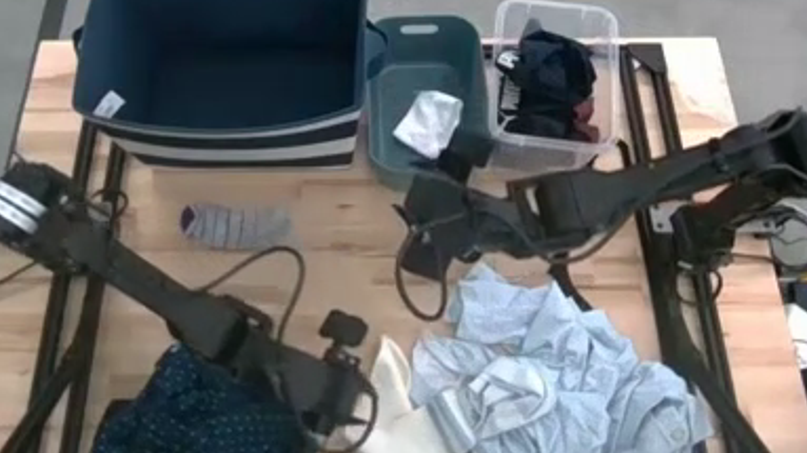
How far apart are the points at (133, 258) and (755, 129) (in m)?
0.633
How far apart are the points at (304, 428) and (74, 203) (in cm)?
38.1
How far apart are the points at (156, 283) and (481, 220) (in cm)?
34.4
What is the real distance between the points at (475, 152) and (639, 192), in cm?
20.2
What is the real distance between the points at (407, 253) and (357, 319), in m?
0.107
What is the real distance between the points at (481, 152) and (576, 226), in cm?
17.4
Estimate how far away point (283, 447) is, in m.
0.803
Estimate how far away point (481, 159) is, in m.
0.824
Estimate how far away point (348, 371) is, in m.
0.761
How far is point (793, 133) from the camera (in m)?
0.683
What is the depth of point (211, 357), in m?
0.735
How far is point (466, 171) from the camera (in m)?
0.821
